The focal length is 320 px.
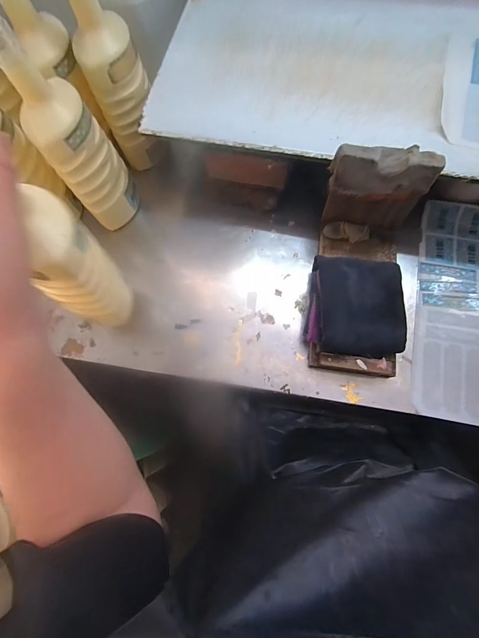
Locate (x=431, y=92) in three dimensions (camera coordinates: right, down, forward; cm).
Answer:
(25.8, -30.4, 40.0)

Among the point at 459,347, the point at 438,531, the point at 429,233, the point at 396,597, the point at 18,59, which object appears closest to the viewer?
the point at 396,597

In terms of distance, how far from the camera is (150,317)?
0.479 metres

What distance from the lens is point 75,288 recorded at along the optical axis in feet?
1.064

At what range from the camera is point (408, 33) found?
1.412ft

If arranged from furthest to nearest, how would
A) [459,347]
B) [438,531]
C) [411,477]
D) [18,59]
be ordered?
[459,347], [18,59], [411,477], [438,531]

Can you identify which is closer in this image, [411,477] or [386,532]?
[386,532]

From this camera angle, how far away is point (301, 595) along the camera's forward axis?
0.202 meters

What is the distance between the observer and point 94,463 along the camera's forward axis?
0.267 m

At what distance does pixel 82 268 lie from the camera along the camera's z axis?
314 millimetres

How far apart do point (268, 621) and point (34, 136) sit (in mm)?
489

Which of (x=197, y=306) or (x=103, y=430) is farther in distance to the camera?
(x=197, y=306)

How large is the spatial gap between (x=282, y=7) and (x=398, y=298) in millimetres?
475

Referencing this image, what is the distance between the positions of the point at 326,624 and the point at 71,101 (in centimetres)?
53.2

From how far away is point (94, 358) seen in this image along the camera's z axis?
47.0 centimetres

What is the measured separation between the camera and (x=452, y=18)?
1.415 ft

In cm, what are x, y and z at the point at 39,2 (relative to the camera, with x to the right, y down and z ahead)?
(-26.6, -42.6, 43.8)

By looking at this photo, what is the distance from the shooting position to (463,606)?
18.8 cm

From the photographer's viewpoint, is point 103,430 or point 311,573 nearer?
point 311,573

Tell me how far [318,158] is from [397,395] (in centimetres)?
33.0

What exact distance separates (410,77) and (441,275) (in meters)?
0.280

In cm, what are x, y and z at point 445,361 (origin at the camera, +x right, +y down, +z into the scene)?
(29.1, 5.9, 42.6)

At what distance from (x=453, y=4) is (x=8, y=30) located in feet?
1.916
